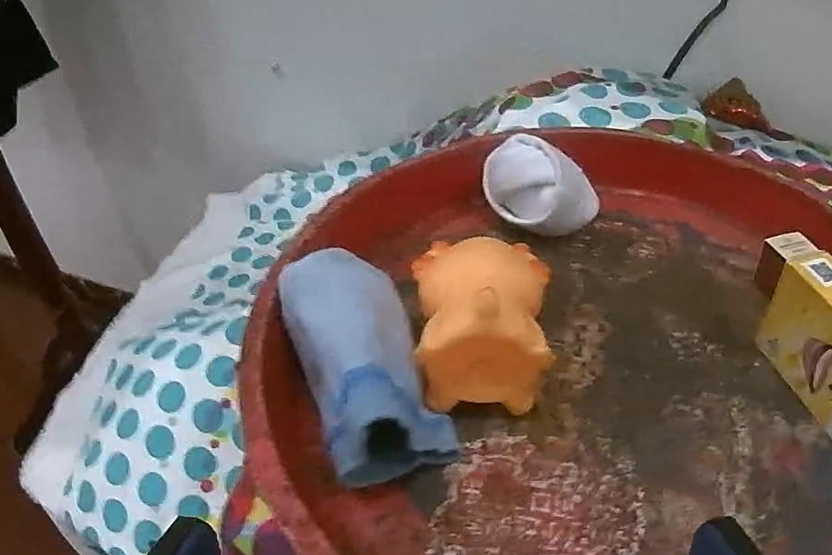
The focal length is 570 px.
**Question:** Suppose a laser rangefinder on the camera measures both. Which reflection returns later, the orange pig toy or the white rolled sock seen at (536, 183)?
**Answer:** the white rolled sock

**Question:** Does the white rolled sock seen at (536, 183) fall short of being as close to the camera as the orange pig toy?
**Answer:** yes

